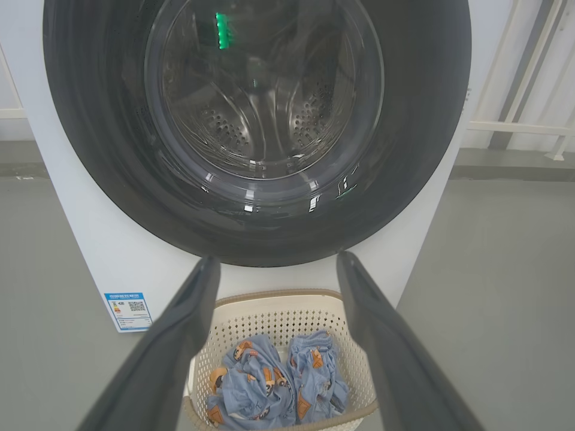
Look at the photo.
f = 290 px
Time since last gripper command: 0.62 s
Operator: In this picture, how far from the camera is the point at column 124, row 191?
Robot: 37.7 centimetres
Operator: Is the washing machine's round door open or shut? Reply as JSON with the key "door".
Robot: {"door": "shut"}
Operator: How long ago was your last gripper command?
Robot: My last gripper command was 0.62 s ago.
Operator: Camera-to-point at column 565, row 117 range?
Robot: 124.4 centimetres
Operator: State how much farther from the camera the point at column 481, row 352 is than the point at column 154, row 35.
Robot: 28.5 centimetres
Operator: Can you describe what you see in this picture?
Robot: Two gripper fingers reach over a cream basket of blue patterned cloth, in front of a white front-loading washing machine with a dark round door.
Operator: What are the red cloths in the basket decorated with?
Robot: They're blue, with orange-brown and white patterns.
